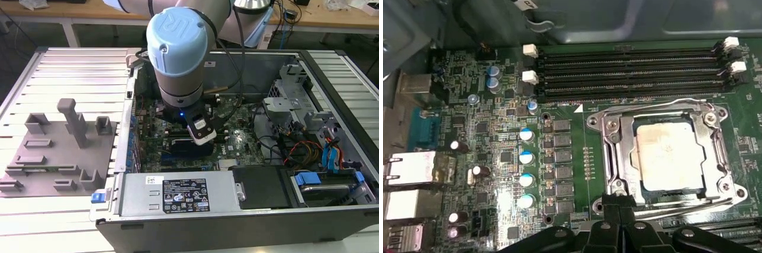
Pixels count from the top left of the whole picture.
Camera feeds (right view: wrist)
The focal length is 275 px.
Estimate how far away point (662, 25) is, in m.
0.206
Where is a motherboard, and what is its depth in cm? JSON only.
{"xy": [485, 134], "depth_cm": 18.6}
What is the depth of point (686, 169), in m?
0.180
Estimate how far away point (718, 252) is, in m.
0.098
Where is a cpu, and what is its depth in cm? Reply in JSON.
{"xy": [667, 153], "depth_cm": 18.2}
